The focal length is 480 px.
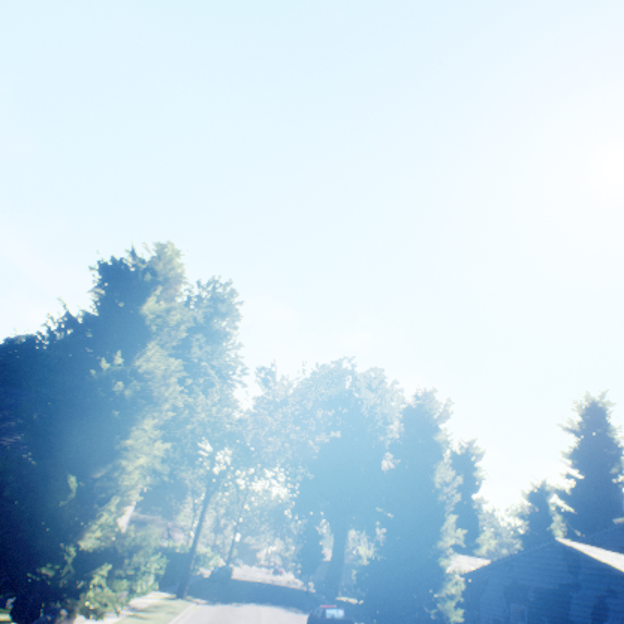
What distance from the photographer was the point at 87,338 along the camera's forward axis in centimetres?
2085

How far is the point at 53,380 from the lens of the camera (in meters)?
19.8

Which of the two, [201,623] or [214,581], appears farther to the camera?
[214,581]

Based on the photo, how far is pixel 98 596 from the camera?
58.0 ft

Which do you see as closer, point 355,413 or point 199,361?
point 199,361

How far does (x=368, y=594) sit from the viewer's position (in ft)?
83.6

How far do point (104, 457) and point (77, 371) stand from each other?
11.2 ft

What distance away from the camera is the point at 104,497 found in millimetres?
18437

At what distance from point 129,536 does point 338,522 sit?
51477mm

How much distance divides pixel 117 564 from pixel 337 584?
50814 millimetres

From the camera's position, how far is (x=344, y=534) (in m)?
63.3

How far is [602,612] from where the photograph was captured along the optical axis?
17701 millimetres

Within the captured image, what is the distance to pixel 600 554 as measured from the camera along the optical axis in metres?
19.8

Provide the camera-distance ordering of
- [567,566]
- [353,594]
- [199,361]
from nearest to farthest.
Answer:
[567,566], [199,361], [353,594]

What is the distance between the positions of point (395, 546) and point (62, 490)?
18505mm

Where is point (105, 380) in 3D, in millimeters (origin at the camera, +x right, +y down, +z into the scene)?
(-7653, 2784, 18697)

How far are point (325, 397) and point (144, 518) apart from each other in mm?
34972

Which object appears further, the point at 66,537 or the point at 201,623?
the point at 201,623

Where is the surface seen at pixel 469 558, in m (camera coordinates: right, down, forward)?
(15.60, 24.66, 43.49)

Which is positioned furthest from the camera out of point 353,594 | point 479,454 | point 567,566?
point 353,594

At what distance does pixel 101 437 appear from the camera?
18.7 m

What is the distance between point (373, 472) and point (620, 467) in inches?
1135

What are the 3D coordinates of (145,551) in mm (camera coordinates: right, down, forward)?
(-6138, 9081, 17637)
